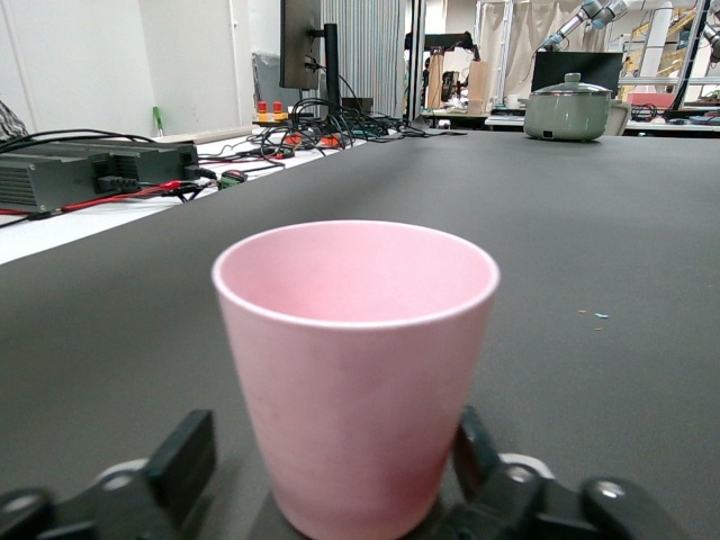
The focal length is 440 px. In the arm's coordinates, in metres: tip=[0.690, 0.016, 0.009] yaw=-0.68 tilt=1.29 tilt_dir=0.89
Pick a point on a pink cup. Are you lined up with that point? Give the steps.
Pink cup: at (354, 360)
Where the gripper would land if it went straight down: (336, 439)
Offset right in the image ≈ 0.009 m
Offset up in the image ≈ -0.054 m, ignoring height (the point only appears above the landing spot because of the viewpoint)
Image right, in the arm's axes = (cos(yaw), sin(yaw)) = (cos(-0.68), sin(-0.68)) = (0.778, -0.629)
Image up, in the arm's axes = (-sin(yaw), cos(yaw)) = (0.629, 0.778)
Move = offset right × image right + offset up × image up = 0.009 × (0.778, -0.629) + (-0.054) × (0.629, 0.778) = (-0.027, -0.048) m
Target = tip + move = (0.690, 0.016) + (-0.027, -0.048) = (0.663, -0.032) m
Distance to move = √((-0.027)² + (-0.048)²) = 0.055 m
Lined up (within 0.02 m)? 0.055 ≥ 0.02, so no
